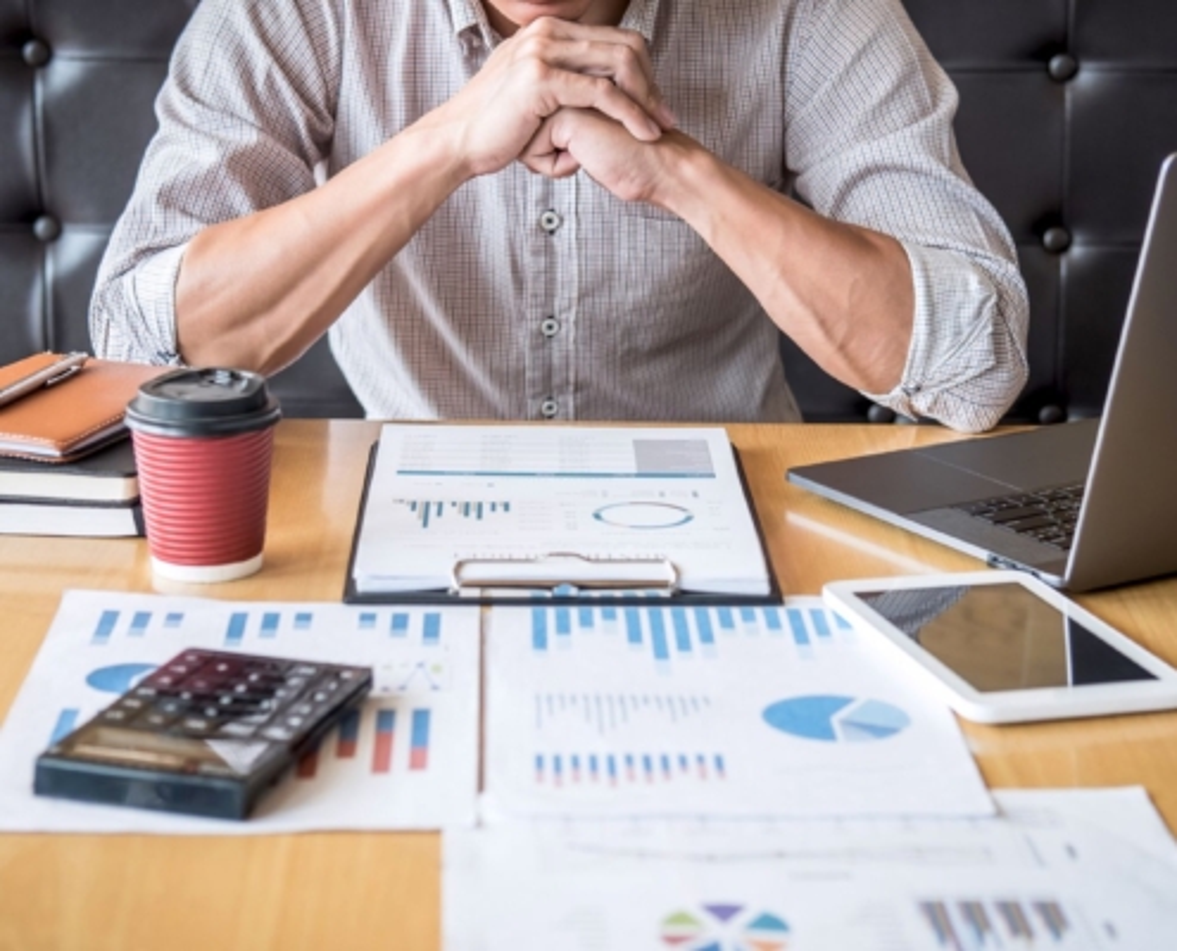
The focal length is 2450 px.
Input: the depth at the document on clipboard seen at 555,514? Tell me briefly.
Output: Looks like 4.3 feet.
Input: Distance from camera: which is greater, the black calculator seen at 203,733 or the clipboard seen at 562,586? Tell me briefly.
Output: The clipboard is further away.
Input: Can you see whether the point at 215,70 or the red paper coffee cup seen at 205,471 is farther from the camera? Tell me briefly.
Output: The point at 215,70 sits farther back.
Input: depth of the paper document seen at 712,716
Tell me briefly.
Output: About 3.6 feet.
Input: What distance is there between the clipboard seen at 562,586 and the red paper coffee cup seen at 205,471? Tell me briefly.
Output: Best guess: 0.6 feet.
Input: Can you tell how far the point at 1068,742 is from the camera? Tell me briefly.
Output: About 3.6 feet.
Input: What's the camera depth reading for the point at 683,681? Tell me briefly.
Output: Its depth is about 3.7 feet.
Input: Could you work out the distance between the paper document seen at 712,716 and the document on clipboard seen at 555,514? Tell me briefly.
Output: That's roughly 0.8 feet.
